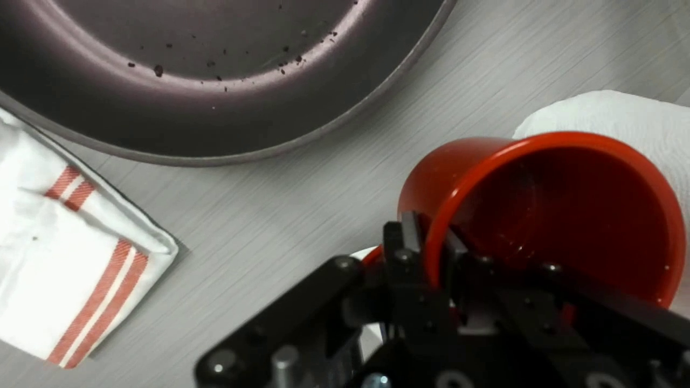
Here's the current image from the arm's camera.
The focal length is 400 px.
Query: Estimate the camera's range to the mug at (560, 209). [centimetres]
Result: Around 20.0 centimetres
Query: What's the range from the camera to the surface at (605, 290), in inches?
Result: Around 4.4 inches
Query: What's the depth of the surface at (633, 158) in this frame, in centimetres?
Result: Around 13.9 centimetres
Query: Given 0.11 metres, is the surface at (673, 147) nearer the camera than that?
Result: Nope
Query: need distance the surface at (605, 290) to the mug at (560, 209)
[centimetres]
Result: Around 9.6 centimetres
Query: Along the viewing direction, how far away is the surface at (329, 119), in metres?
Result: Around 0.233 metres
